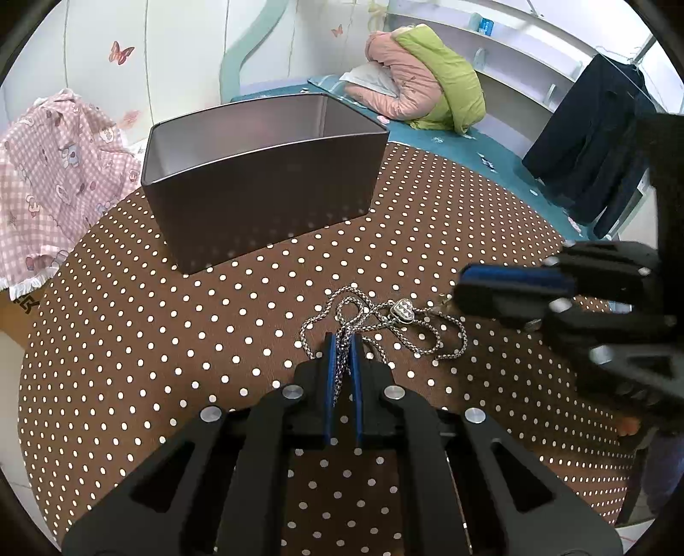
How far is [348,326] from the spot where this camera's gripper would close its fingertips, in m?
0.012

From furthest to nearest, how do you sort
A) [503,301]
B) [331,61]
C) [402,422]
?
[331,61]
[503,301]
[402,422]

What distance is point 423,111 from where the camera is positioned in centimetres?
100.7

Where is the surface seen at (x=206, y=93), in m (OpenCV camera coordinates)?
(-0.683, -0.918, 0.957)

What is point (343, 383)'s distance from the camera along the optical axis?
12.0cm

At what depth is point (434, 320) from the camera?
0.484 ft

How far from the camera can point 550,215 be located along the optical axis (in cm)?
83.5

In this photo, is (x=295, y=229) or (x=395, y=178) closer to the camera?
(x=295, y=229)

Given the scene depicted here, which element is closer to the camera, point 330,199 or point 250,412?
point 250,412

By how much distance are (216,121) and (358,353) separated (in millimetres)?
185

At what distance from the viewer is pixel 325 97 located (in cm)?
18.5

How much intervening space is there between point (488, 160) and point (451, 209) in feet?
3.650

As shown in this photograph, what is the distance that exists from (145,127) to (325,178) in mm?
1339

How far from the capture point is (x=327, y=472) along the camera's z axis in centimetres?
9.2

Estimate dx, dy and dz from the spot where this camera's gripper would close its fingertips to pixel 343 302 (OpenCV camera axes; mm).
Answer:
(1, -20, 16)

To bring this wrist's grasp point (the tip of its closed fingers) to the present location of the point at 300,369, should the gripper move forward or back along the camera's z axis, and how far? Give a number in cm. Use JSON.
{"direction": "back", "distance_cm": 3.4}

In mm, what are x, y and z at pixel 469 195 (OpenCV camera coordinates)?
(131, -82, 239)

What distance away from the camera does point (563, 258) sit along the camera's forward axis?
0.311 feet

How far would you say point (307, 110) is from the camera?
0.189 m

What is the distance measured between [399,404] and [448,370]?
6.9cm

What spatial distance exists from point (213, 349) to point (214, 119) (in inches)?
6.28

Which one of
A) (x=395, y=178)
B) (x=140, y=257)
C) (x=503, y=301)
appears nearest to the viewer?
(x=503, y=301)

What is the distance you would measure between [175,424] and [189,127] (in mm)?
190

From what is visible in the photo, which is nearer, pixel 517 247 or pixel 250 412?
pixel 250 412

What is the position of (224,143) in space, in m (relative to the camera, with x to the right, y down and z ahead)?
(-0.093, -0.104, 0.173)

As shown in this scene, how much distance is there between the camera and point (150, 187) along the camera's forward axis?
89 millimetres

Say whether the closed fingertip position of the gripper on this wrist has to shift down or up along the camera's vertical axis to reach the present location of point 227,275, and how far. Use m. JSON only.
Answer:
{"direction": "up", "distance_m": 0.035}
